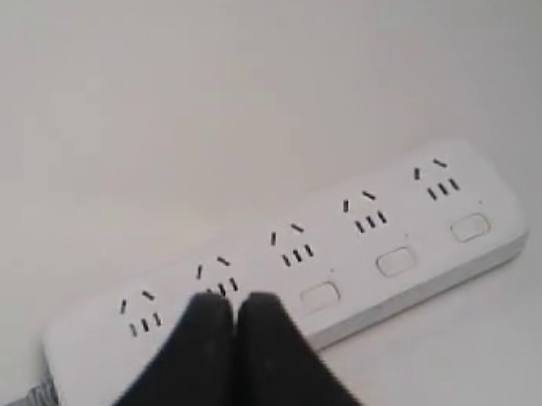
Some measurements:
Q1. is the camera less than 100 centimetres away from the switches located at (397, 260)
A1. yes

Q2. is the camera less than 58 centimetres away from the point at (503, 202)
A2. yes

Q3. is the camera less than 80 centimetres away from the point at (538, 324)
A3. yes

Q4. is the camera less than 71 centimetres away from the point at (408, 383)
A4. yes

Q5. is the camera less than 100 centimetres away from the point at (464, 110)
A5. yes

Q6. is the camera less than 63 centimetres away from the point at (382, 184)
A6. yes

